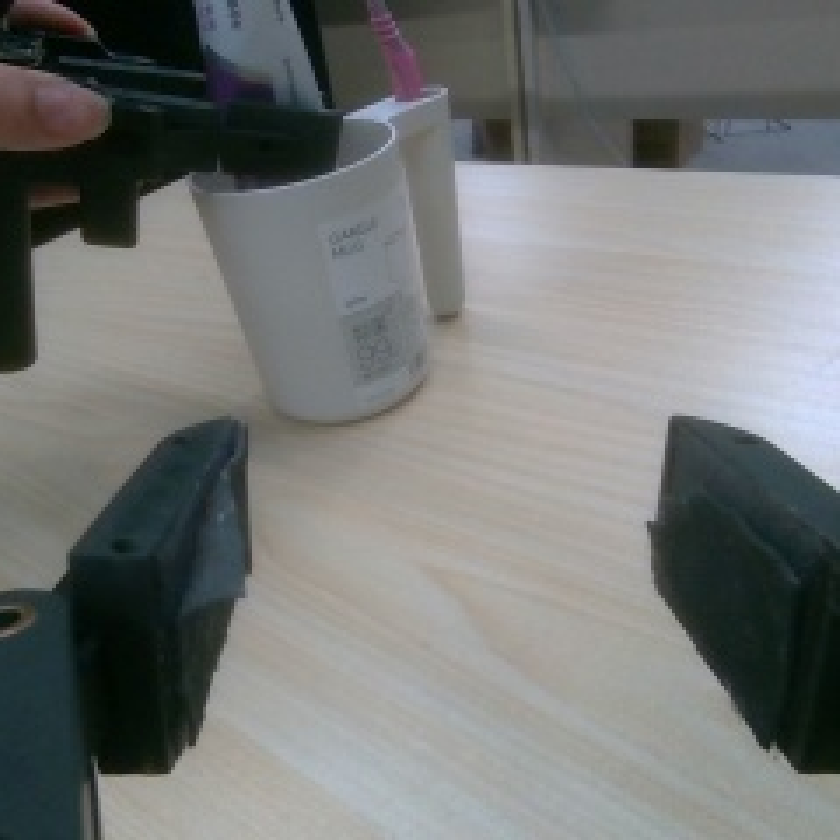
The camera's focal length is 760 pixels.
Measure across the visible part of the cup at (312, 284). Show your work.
Physical size: about 6.9 cm
Edge pixels: (239, 311), (416, 247)
Apparent size = sqrt((416 - 239)^2 + (311 - 247)^2) = 188 px
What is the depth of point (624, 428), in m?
0.264
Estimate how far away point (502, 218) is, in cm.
43.7
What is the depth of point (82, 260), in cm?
50.1
